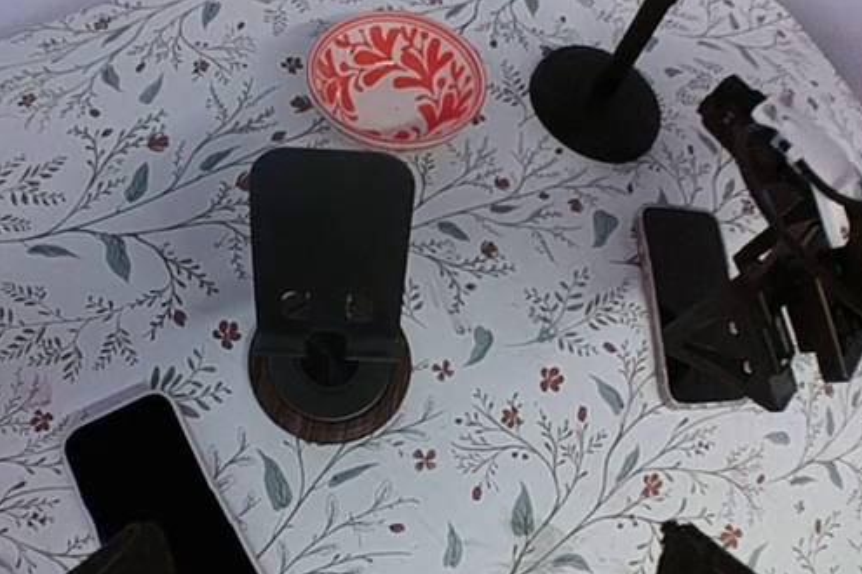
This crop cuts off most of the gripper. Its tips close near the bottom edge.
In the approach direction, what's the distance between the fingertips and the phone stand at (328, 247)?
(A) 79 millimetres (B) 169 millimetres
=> (B) 169 millimetres
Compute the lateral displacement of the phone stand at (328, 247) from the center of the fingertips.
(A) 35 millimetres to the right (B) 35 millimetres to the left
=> (B) 35 millimetres to the left
